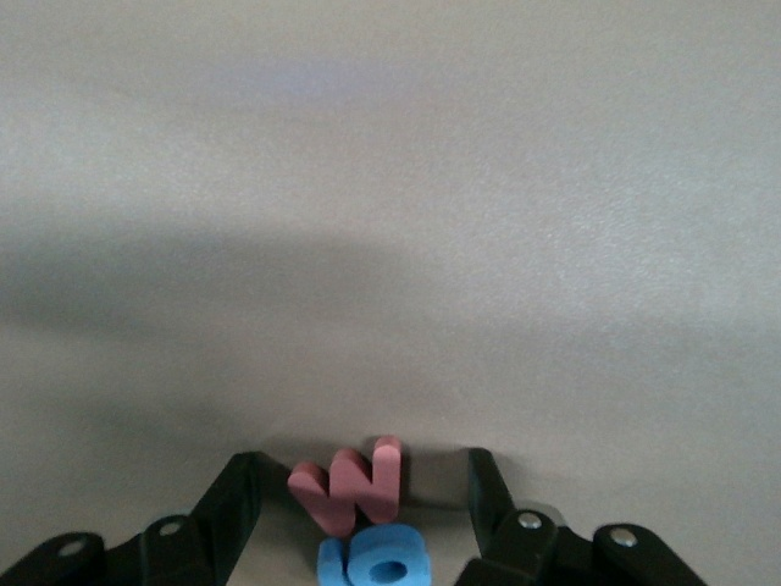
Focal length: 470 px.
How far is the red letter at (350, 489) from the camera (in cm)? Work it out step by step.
True size ≈ 3.2 cm
Edges: (303, 506), (401, 473)
Apparent size = √((401 − 303)² + (506 − 473)²) = 103 px
Distance = focal length × true size / apparent size = 470 × 3.2 / 103 = 14.6 cm
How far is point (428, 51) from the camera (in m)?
0.143
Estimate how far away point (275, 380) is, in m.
0.150
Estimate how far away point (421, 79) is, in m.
0.143
